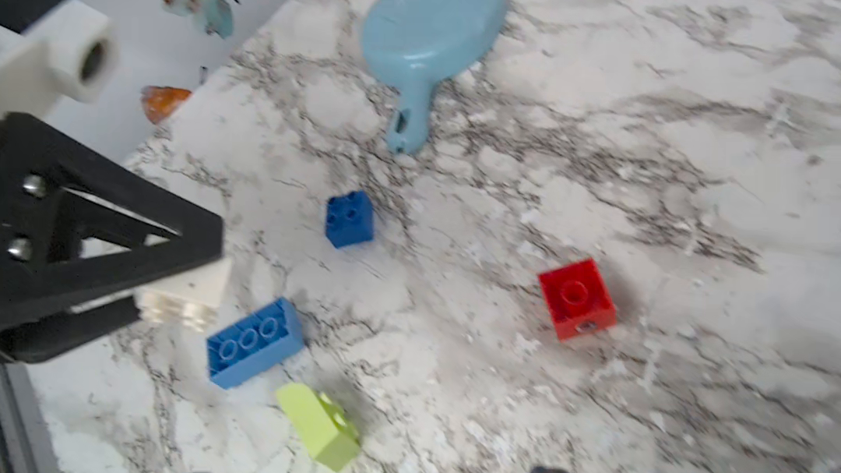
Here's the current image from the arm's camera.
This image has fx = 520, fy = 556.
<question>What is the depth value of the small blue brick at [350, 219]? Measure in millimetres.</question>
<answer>381</answer>
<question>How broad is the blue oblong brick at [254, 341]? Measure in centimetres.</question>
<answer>4.0</answer>
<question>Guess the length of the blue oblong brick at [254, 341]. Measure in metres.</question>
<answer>0.072</answer>
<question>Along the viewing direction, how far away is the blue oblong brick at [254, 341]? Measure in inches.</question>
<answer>13.9</answer>
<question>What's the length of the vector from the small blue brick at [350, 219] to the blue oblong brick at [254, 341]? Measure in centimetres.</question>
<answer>10.4</answer>
